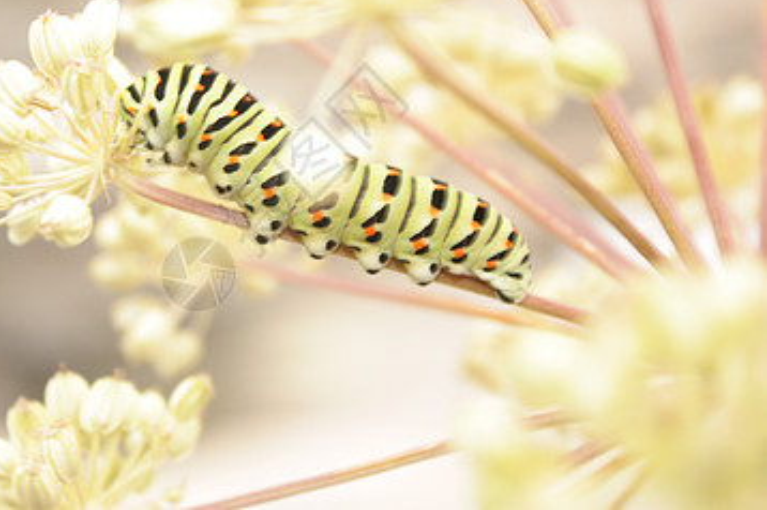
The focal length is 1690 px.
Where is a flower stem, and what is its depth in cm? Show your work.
Position in the image: (343, 251)
Opposite edges: (125, 183), (588, 316)
Span in the image = √((588 − 125)² + (316 − 183)²) = 482 px
Real span ≈ 4.2 cm
Distance = focal length × real span ÷ span in the image = 1690 × 4.2 ÷ 482 = 14.7 cm
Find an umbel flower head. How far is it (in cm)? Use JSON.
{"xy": [35, 136], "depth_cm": 15.0}
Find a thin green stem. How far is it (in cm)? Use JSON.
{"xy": [615, 125], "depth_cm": 14.3}
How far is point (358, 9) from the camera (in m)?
0.122
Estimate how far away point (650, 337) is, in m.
0.107
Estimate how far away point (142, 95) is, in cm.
14.7
